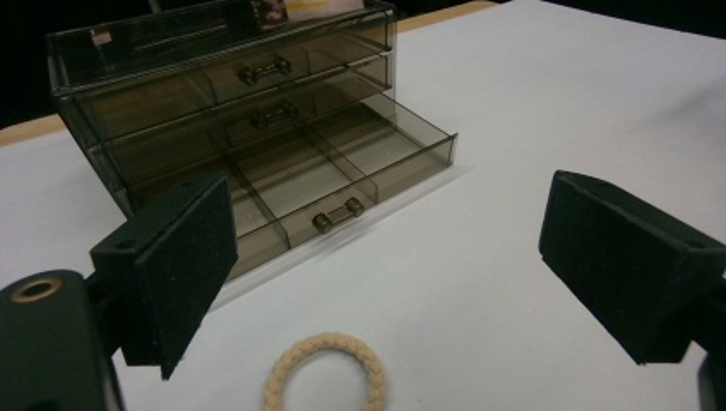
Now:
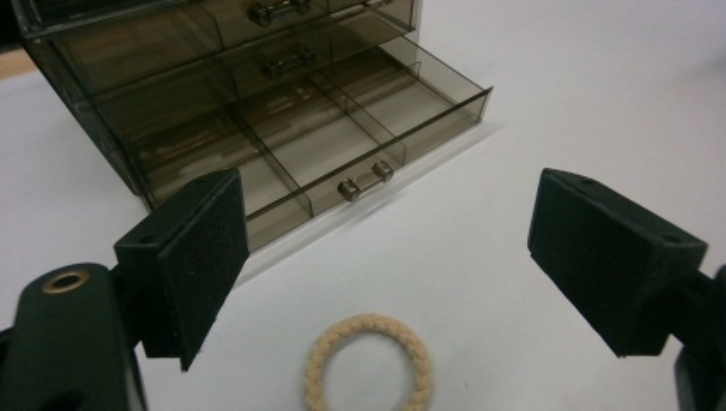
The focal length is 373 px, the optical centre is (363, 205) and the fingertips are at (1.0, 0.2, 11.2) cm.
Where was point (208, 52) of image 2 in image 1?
[205, 106]
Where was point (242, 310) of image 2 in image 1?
[217, 330]
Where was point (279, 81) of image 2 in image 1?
[270, 133]
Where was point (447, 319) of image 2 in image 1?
[406, 338]
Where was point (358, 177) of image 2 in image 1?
[331, 211]
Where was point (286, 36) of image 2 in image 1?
[273, 93]
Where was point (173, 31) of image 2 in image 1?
[176, 90]
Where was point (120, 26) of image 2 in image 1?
[134, 87]
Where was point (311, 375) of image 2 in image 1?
[272, 387]
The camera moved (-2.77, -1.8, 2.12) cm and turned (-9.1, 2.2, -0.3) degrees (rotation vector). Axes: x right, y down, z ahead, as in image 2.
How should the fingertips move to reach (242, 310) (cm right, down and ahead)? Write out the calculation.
Same point in image 1: (217, 330)
Lens distortion: small
With the camera's turn undone = (217, 330) rotated by (9.1, -2.2, 0.3) degrees = (206, 268)
Disparity in y = 268 - 310 = -42 px
Pixels from centre = 268 - 205 = 63 px
Depth = (focal length * move down - pixels from centre * move ahead) / disparity = (373 * (-1.8) - 63 * 2.12) / (-42) = (-671.4 - 133.56) / (-42) = -804.96 / (-42) = 19.2 cm
Right of the camera = (x - centre x) * depth / focal length = (242 - 363) * 19.2 / 373 = -6.2 cm
Down from the camera = (y - centre y) * depth / focal length = (310 - 205) * 19.2 / 373 = 5.4 cm
Offset = (right, down, depth) - fingertips = (-6.2, 5.4, 19.2) - (1.0, 0.2, 11.2) = (-7.2, 5.2, 8.0) cm
Would closing now pinch that exact spot? no
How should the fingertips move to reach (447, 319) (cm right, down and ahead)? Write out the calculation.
Same point in image 1: (406, 338)
Lens distortion: small
With the camera's turn undone = (406, 338) rotated by (9.1, -2.2, 0.3) degrees = (390, 274)
Disparity in x = 390 - 447 = -57 px
Pixels from centre = 390 - 363 = 27 px
Depth = (focal length * move right - pixels from centre * move ahead) / disparity = (373 * (-2.77) - 27 * 2.12) / (-57) = (-1033.21 - 57.24) / (-57) = -1090.45 / (-57) = 19.1 cm
Right of the camera = (x - centre x) * depth / focal length = (447 - 363) * 19.1 / 373 = 4.3 cm
Down from the camera = (y - centre y) * depth / focal length = (319 - 205) * 19.1 / 373 = 5.8 cm
Offset = (right, down, depth) - fingertips = (4.3, 5.8, 19.1) - (1.0, 0.2, 11.2) = (3.3, 5.6, 7.9) cm
Would closing now pinch that exact spot? no
